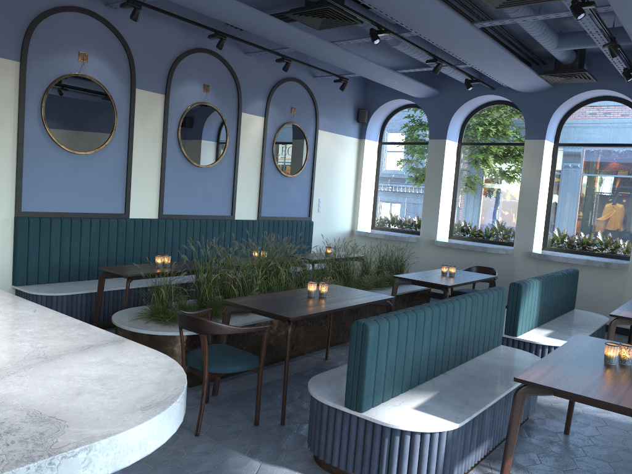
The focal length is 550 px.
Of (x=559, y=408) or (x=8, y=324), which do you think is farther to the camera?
(x=559, y=408)

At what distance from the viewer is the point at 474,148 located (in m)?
9.38

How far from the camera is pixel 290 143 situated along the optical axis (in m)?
8.67

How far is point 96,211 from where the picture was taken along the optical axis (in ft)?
20.4

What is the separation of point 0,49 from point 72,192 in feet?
5.04

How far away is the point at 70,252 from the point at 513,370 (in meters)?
4.62

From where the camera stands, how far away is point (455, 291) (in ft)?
24.2

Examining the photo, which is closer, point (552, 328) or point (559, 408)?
point (559, 408)

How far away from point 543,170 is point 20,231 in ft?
23.2

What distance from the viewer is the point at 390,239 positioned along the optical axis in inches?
388

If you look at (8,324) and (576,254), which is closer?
(8,324)

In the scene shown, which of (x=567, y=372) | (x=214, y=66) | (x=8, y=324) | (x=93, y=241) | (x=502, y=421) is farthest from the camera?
(x=214, y=66)

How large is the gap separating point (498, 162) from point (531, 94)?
1.25 m

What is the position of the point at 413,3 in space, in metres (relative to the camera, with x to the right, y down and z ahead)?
(0.88, -2.11, 4.97)

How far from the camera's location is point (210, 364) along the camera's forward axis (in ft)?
11.8

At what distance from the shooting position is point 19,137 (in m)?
5.46

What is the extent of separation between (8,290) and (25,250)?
1.43 feet

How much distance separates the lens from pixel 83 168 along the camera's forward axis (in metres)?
6.04

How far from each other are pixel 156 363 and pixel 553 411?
3.91 m

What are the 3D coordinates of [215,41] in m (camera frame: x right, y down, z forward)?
(-1.34, -2.59, 7.29)

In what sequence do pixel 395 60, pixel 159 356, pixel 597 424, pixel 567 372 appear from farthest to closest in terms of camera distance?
pixel 395 60 > pixel 597 424 > pixel 567 372 > pixel 159 356

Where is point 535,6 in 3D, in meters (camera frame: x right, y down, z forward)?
(2.47, -2.59, 6.17)

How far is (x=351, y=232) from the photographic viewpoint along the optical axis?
10330mm
